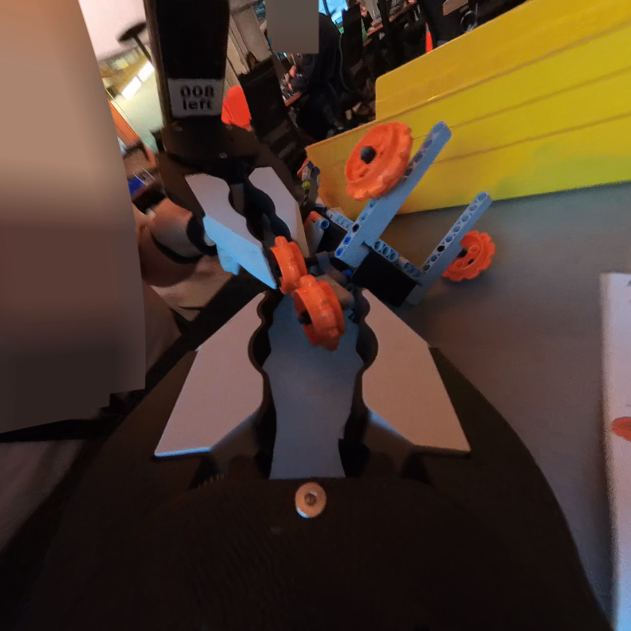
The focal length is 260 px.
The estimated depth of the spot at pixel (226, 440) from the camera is 6.5 centimeters.
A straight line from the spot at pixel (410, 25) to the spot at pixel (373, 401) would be 687.1 centimeters long.
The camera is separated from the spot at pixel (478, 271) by 18.8 centimeters.
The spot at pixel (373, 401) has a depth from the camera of 7.4 centimeters.
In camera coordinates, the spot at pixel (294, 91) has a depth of 267.8 centimeters.
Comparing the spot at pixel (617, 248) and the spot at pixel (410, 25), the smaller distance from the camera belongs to the spot at pixel (617, 248).
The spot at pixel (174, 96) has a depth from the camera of 18.7 centimeters.
